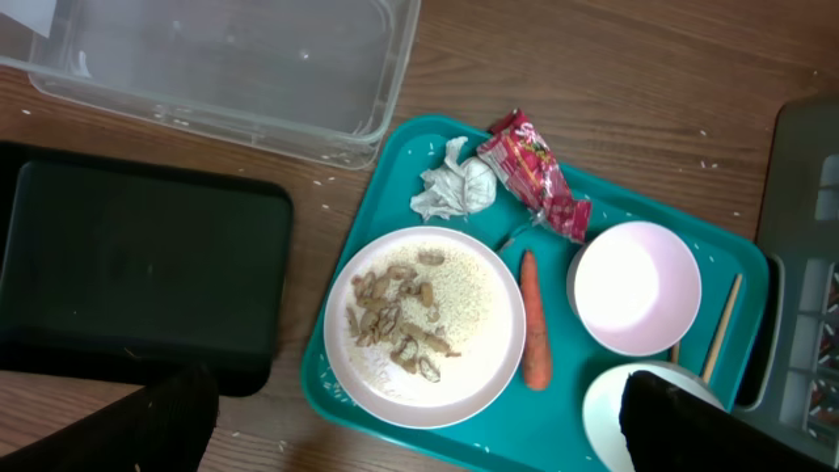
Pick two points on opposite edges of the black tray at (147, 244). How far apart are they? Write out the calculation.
Physical span: about 19.8 cm
Edges: (122, 381), (148, 165)
Span in pixels = sqrt((148 - 122)^2 + (381 - 165)^2) = 218 px
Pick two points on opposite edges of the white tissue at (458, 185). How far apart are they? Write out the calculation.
Physical span: about 6.6 cm
Edges: (432, 216), (480, 160)
Span in pixels = sqrt((480 - 432)^2 + (216 - 160)^2) = 74 px
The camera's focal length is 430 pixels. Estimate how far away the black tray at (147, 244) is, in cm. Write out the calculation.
Depth = focal length * physical span / span in pixels = 430 * 19.8 / 218 = 39.1 cm
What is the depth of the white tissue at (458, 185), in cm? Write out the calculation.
Depth = focal length * physical span / span in pixels = 430 * 6.6 / 74 = 38.4 cm
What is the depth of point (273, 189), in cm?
39.9
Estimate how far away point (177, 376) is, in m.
0.083
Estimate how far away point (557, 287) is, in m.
0.421
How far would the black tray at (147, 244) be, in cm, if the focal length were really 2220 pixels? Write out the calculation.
Depth = focal length * physical span / span in pixels = 2220 * 19.8 / 218 = 201.6 cm
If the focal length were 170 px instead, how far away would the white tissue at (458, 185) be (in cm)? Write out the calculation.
Depth = focal length * physical span / span in pixels = 170 * 6.6 / 74 = 15.2 cm
